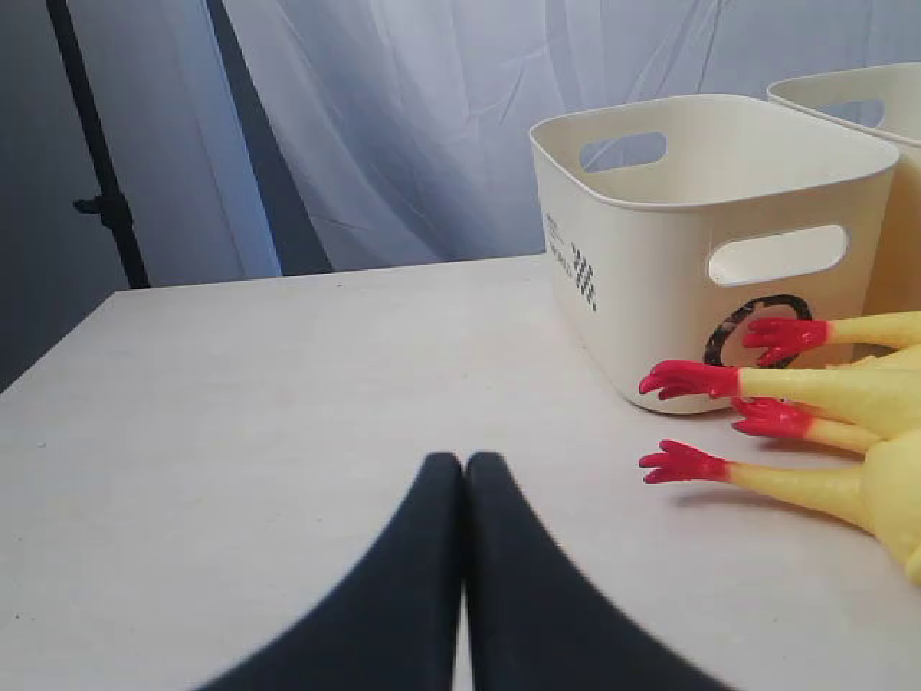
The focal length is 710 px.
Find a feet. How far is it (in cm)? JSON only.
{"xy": [679, 461], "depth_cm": 37.1}
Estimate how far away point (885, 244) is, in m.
0.448
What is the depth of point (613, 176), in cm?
61.7
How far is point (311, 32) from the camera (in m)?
0.826
